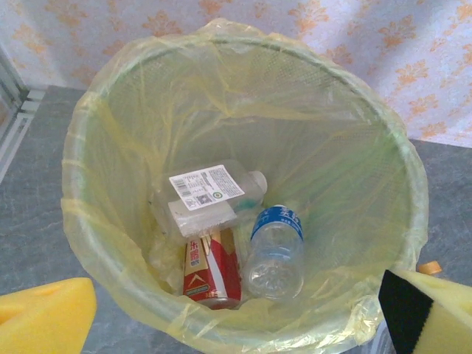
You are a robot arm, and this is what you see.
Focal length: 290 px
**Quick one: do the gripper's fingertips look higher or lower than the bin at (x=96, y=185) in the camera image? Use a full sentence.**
The gripper's fingertips are lower in the camera image.

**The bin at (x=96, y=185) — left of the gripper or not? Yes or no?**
Yes.

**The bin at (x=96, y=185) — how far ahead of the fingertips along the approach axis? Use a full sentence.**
Moving straight along its axis, the tool tip reaches the level of the bin at (x=96, y=185) after 107 millimetres.

